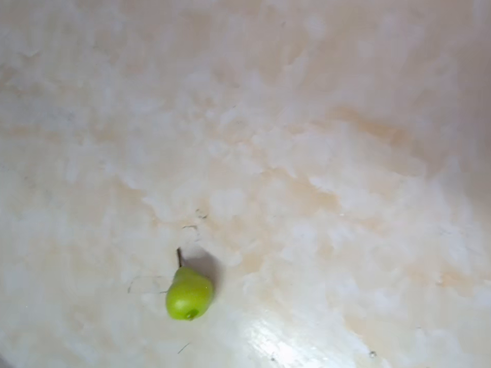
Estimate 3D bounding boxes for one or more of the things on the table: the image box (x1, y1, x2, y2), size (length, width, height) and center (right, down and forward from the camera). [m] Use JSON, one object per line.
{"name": "green pear", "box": [166, 266, 214, 320], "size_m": [0.029, 0.023, 0.028], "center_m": [-0.033, 0.068, 0.236]}

